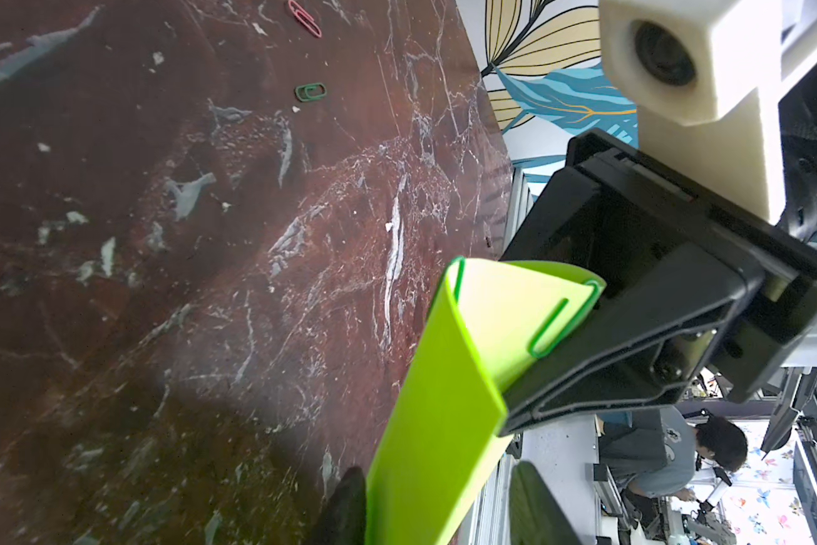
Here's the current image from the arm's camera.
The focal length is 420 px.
| shift to point the fingers at the green paperclip located at <309, 92> (inches; positive means right and down) | -3.0, -1.9 |
| pre-approach TCP alignment for the lime green document located at <538, 303> (inches; count right and down as positive) | 1.0, -1.0 |
| the green paperclip located at <309, 92> distance along gripper axis (inches) | 7.8 |
| gripper advance to level with the lime green document located at <538, 303> (inches) | 1.1 |
